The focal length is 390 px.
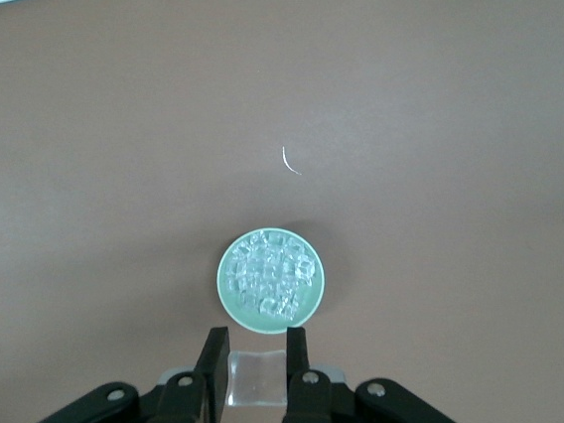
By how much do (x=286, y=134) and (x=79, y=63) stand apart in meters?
0.30

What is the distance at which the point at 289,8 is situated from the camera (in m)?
0.51

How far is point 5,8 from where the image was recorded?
512mm

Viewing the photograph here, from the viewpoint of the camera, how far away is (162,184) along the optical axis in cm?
52.5

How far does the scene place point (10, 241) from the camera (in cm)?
53.1

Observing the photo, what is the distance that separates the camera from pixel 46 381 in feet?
1.78

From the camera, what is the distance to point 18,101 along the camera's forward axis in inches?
20.43

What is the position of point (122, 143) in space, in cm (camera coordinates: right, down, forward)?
(-21.8, -9.3, 52.2)

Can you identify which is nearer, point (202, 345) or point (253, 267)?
point (253, 267)

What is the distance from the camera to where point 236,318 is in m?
0.48

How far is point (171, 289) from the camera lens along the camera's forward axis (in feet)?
1.75

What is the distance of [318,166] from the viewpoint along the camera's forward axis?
0.52 metres

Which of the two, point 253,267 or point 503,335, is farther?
point 503,335

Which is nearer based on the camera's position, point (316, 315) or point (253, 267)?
point (253, 267)

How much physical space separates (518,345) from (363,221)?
0.28m

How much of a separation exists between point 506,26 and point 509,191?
0.729 feet

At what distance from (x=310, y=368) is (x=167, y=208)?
440 millimetres

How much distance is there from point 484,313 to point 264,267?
0.32 meters

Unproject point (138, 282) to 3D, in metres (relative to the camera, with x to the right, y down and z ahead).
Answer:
(-0.199, 0.099, 0.533)

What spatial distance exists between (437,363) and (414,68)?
41.1 cm

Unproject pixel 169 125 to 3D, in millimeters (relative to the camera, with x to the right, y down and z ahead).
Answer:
(-153, -117, 520)
